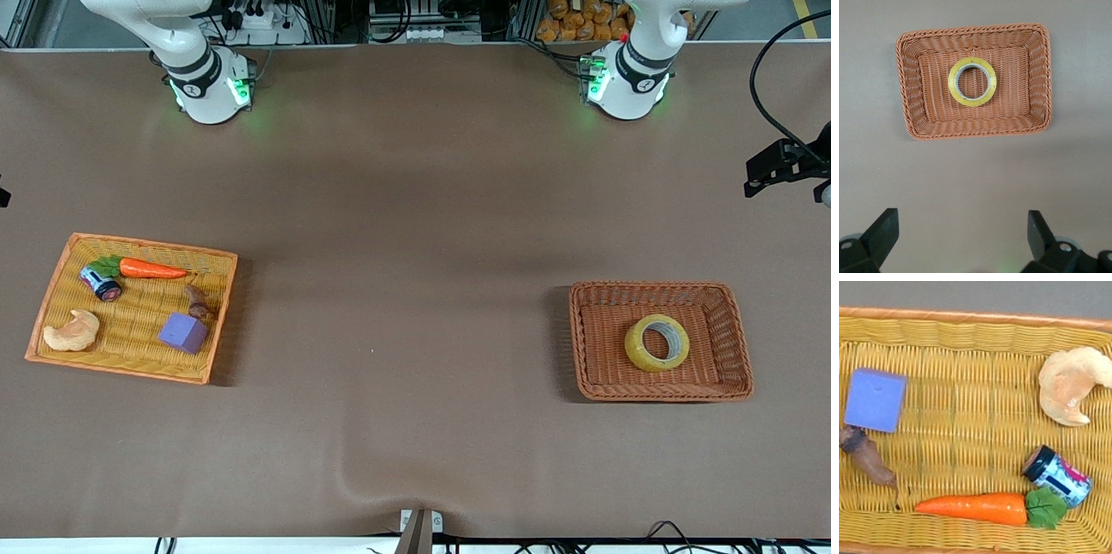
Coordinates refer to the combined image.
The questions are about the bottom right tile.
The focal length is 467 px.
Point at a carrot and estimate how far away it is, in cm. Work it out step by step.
Pixel: (975, 507)
Opposite edges: (915, 509), (1025, 509)
Apparent size = 1025 - 915 = 110 px
True size: about 14.2 cm
Depth = focal length * true size / apparent size = 467 * 14.2 / 110 = 60.3 cm
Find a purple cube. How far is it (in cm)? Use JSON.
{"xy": [875, 399], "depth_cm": 53.1}
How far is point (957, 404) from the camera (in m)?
0.593
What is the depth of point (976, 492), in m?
0.610
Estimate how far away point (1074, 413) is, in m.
0.557
